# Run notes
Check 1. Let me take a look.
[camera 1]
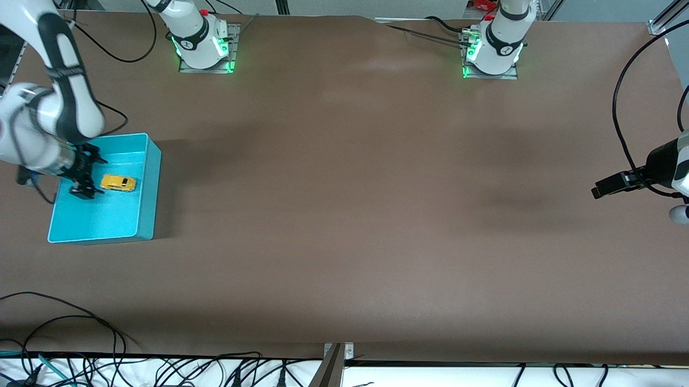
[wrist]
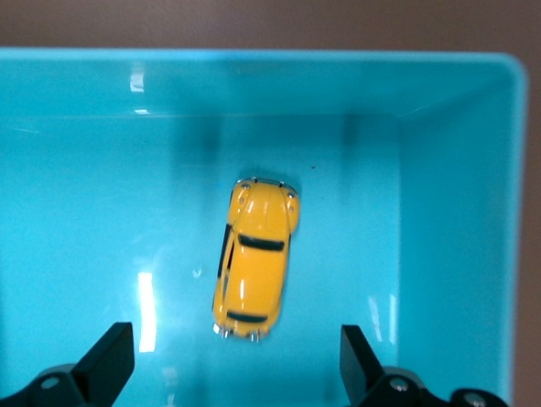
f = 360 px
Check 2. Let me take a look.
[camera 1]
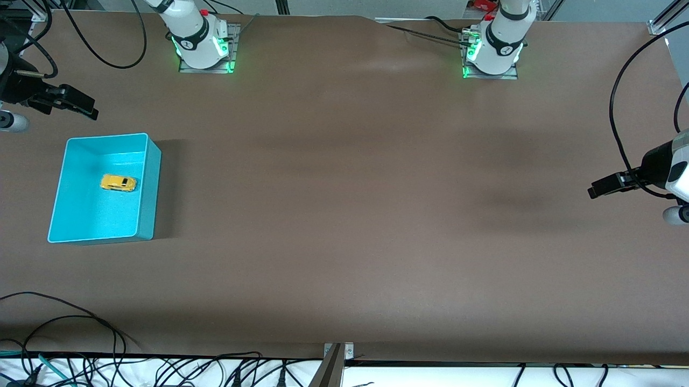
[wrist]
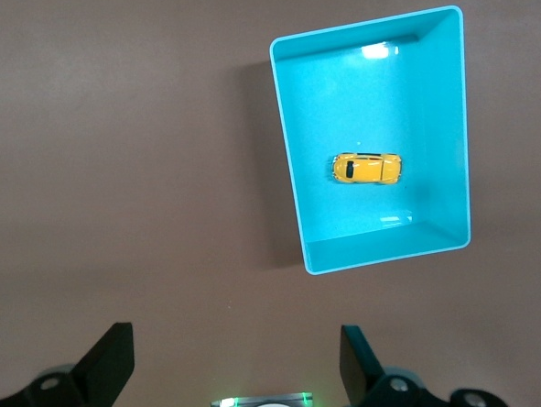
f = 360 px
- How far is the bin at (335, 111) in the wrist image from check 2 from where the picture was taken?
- about 56.1 cm
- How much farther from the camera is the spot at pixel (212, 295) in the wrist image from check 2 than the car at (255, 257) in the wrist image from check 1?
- 39.8 cm
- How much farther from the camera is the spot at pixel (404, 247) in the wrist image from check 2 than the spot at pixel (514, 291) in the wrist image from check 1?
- 24.3 cm
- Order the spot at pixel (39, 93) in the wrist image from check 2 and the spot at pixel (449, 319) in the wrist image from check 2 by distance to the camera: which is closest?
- the spot at pixel (39, 93) in the wrist image from check 2
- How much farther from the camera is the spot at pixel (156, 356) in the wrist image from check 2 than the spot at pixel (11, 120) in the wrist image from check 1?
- 42.1 cm
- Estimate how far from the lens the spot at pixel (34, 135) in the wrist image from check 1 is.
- about 23.7 cm
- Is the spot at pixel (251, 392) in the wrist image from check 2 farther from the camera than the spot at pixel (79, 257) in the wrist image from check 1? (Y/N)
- Y
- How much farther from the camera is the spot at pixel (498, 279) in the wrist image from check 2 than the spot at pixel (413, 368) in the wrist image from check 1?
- 38.0 cm
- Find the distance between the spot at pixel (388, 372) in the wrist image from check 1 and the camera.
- about 11.6 cm
